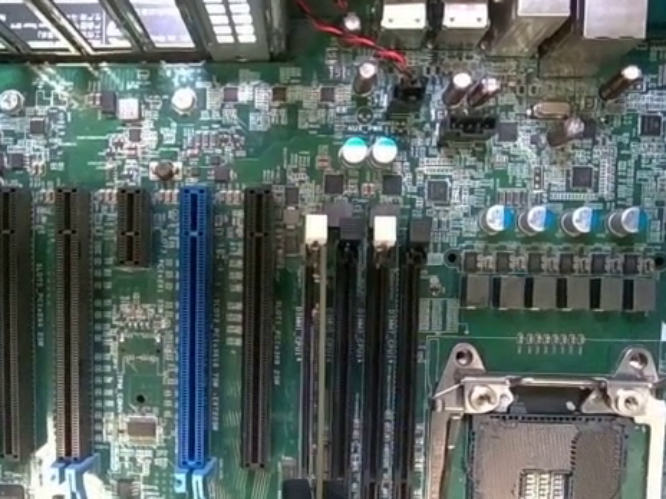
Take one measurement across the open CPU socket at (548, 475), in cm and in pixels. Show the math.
Real span ≈ 7.8 cm
Edges: (426, 471), (664, 479)
Span in pixels = √((664 − 426)² + (479 − 471)²) = 238 px
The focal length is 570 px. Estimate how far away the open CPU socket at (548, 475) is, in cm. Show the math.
Distance = focal length × real span ÷ span in pixels = 570 × 7.8 ÷ 238 = 18.7 cm
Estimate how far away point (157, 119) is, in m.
0.186
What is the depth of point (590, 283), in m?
0.178
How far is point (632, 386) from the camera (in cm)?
17.8
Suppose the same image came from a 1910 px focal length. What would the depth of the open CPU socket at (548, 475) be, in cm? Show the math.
Distance = focal length × real span ÷ span in pixels = 1910 × 7.8 ÷ 238 = 62.6 cm
